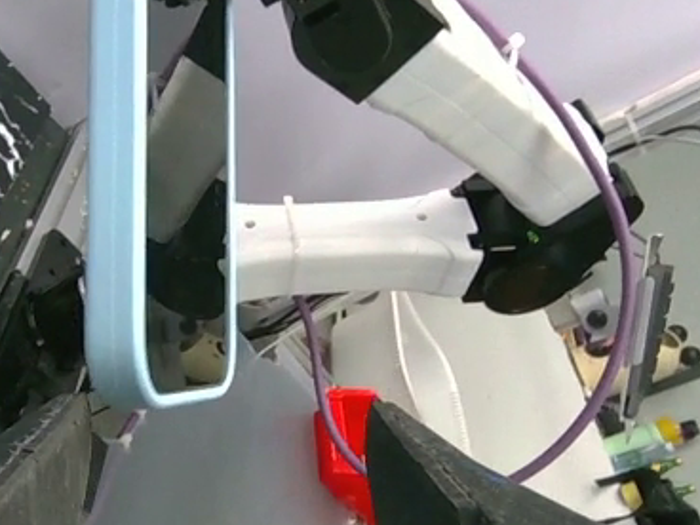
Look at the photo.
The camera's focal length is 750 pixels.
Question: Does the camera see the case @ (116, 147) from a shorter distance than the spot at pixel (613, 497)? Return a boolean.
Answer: true

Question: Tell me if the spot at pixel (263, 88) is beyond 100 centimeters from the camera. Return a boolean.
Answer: false

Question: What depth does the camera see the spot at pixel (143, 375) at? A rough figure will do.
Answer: 14 centimeters

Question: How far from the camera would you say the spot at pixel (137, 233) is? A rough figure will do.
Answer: 14 centimeters

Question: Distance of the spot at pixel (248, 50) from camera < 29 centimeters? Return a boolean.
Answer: false

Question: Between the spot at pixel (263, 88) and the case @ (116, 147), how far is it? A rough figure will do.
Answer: 62 centimeters

